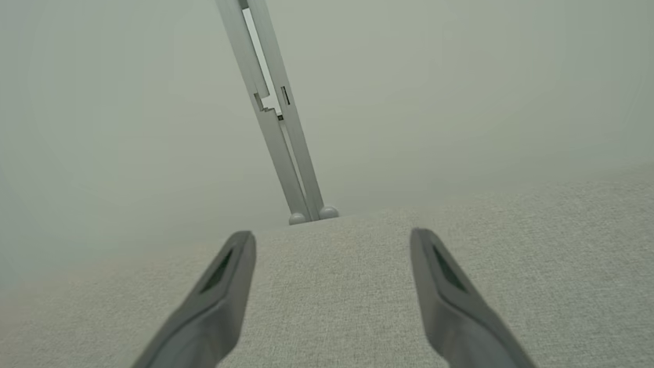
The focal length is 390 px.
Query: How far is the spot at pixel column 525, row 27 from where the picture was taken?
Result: Roughly 0.664 m.
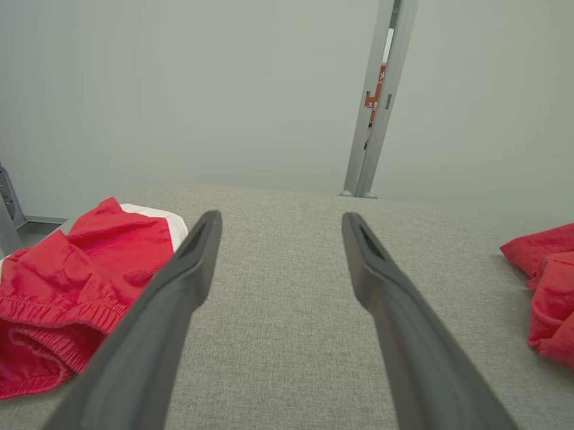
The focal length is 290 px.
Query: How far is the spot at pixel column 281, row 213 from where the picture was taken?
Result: Roughly 0.406 m.
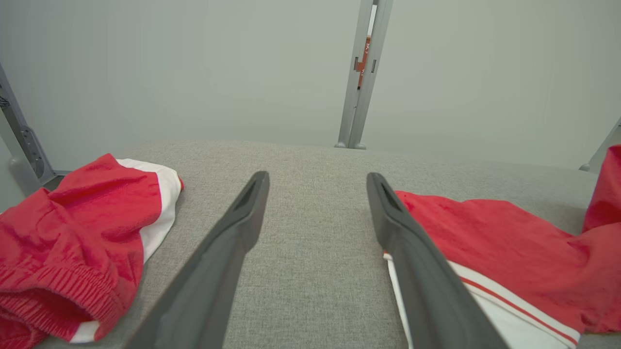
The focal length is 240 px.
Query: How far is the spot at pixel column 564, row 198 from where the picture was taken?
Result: Roughly 0.372 m.
